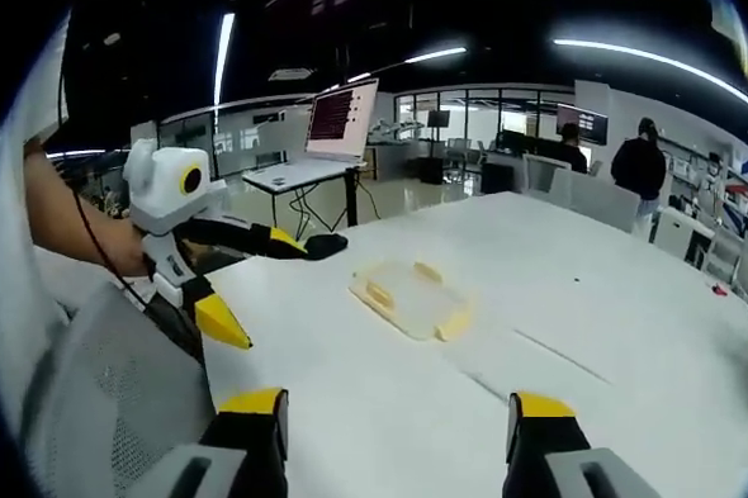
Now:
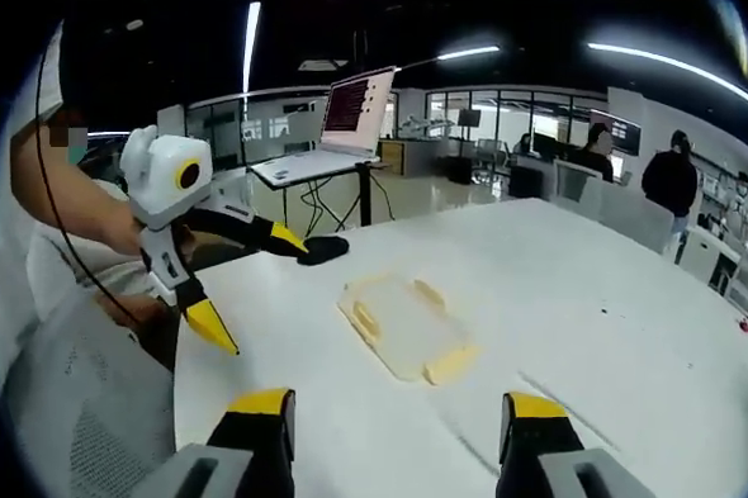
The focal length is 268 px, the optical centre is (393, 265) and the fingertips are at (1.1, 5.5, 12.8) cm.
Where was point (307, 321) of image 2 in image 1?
[325, 304]
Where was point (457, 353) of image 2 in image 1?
[459, 317]
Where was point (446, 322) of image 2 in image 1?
[447, 294]
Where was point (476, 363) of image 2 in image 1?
[476, 323]
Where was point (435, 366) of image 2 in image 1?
[444, 328]
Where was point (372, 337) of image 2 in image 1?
[386, 310]
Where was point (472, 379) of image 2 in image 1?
[475, 335]
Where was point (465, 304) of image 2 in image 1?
[461, 279]
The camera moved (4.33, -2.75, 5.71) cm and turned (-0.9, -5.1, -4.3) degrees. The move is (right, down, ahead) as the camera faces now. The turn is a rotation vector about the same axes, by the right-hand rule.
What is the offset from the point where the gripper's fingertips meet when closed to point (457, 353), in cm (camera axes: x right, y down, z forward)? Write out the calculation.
Match in image 1: (459, 317)
Lens distortion: too large to triangulate
Depth by eye ≈ 27.9 cm
Right of the camera ≈ 7.0 cm
Down from the camera ≈ 9.8 cm
Offset = (right, down, depth) - fingertips = (7.0, 9.8, 27.9) - (1.1, 5.5, 12.8) = (5.9, 4.3, 15.1) cm
Between the fingers? no
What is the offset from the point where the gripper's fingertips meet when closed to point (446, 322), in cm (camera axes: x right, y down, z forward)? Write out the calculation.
Match in image 1: (447, 294)
Lens distortion: small
With the camera's turn undone = (447, 294) rotated by (0.9, 5.1, 4.3) degrees = (470, 295)
Parallax in y = 295 - 322 = -27 px
Pixels from centre = 295 - 265 = 30 px
Depth = (focal length * move down - pixels from centre * move ahead) / parallax = (268 * (-2.75) - 30 * 5.71) / (-27) = (-737 - 171.3) / (-27) = -908.3 / (-27) = 33.6 cm
Right of the camera ≈ 6.9 cm
Down from the camera ≈ 7.4 cm
Offset = (right, down, depth) - fingertips = (6.9, 7.4, 33.6) - (1.1, 5.5, 12.8) = (5.8, 1.9, 20.8) cm
Between the fingers? no
